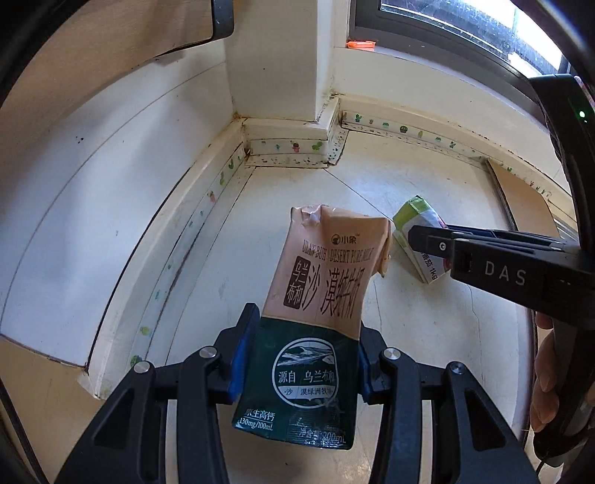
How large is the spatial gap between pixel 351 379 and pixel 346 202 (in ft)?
0.497

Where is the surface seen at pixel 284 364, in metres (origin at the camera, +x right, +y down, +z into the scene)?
(-0.004, 0.043, 0.081)

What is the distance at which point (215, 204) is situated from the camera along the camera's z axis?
19.3 cm

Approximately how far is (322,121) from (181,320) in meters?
0.215

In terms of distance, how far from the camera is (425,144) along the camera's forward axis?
0.838 feet

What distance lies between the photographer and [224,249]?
171 millimetres

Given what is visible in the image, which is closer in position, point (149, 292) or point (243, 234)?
point (149, 292)

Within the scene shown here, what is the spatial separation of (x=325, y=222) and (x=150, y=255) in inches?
4.45

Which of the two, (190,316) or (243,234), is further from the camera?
(243,234)

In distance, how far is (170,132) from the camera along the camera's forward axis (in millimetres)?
128

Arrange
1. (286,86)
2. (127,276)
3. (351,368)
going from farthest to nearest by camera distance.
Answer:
1. (286,86)
2. (127,276)
3. (351,368)

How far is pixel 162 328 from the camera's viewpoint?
0.135 m

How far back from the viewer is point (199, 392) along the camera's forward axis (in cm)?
5.7

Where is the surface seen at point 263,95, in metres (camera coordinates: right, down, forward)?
(-0.031, -0.152, 0.185)

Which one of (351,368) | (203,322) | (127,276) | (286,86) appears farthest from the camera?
(286,86)

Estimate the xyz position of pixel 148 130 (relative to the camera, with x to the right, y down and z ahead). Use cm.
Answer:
(-9.3, -7.7, 10.7)

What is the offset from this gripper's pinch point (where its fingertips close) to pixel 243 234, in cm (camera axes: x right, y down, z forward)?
(-4.1, -4.9, 4.7)

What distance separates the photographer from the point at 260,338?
3.45 inches

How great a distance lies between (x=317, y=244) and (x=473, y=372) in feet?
0.498

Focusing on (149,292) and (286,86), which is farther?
(286,86)

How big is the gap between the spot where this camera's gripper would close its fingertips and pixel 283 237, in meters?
0.065

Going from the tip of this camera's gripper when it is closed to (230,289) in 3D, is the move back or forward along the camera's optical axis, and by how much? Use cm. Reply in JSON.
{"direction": "forward", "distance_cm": 2.3}

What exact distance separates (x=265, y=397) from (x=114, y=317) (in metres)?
0.102

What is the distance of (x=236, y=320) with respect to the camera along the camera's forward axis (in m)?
0.141

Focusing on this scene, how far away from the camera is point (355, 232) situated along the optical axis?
0.300ft

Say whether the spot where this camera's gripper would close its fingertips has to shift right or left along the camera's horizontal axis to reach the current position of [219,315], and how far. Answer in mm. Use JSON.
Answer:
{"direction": "left", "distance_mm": 51}

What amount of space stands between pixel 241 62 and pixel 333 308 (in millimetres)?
218
